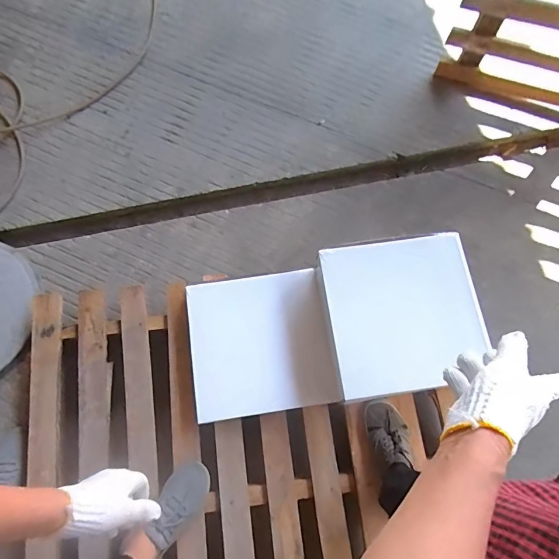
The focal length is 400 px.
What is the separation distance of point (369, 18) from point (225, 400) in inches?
56.55

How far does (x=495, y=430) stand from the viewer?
0.307 metres

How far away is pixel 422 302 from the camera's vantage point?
33.80 inches

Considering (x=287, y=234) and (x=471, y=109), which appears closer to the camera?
(x=287, y=234)

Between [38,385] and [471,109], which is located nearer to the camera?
[38,385]

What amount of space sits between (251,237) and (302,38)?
0.760 meters

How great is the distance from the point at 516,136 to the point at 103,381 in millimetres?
1447

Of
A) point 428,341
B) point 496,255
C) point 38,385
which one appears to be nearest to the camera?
point 428,341

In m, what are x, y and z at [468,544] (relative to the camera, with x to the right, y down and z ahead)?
(0.120, 0.168, 0.250)

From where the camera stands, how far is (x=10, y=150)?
1219 mm

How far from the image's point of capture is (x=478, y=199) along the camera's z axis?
1.181 metres

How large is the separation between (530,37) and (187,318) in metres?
1.260

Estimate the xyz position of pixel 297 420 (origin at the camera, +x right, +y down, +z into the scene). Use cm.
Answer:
(4.3, 32.8, 92.3)

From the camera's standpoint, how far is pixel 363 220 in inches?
45.50

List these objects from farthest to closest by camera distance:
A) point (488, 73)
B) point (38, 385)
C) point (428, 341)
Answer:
point (488, 73), point (38, 385), point (428, 341)

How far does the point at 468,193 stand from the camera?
1.180m

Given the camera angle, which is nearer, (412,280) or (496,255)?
(412,280)

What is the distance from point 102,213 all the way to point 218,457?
0.745 metres

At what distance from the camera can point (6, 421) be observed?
0.985 m

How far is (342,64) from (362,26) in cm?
22.9

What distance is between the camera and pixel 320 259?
84.5cm

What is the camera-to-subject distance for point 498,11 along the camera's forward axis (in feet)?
3.645

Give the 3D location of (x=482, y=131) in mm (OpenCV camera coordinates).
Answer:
(657, -479, 1277)
